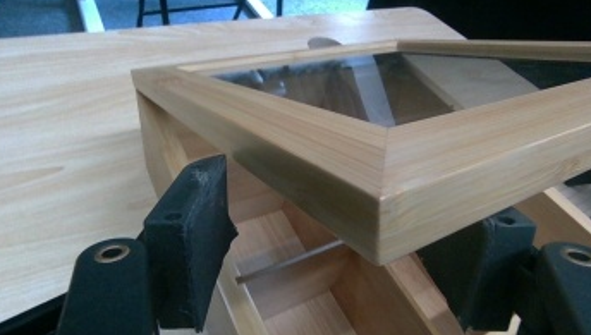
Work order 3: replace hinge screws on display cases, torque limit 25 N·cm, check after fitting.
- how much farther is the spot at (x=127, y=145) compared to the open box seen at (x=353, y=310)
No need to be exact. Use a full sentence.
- The range offset of the spot at (x=127, y=145) beyond the open box seen at (x=353, y=310) is 3 in.
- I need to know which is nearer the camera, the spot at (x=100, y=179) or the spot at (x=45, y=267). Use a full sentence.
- Between the spot at (x=100, y=179) and the spot at (x=45, y=267), the one closer to the camera is the spot at (x=45, y=267).
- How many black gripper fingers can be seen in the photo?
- Two fingers
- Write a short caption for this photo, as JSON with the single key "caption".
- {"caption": "A robot gripper at a wooden box with its clear-paneled lid ajar"}
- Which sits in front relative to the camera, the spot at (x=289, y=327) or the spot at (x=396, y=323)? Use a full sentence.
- Checking the spot at (x=289, y=327) against the spot at (x=396, y=323), the one with less depth is the spot at (x=396, y=323).
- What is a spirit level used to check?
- A spirit level is used to check whether a surface is truly horizontal or vertical.
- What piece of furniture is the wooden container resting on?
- The wooden container is resting on a light wood-grain table.
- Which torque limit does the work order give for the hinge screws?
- 25 N·cm
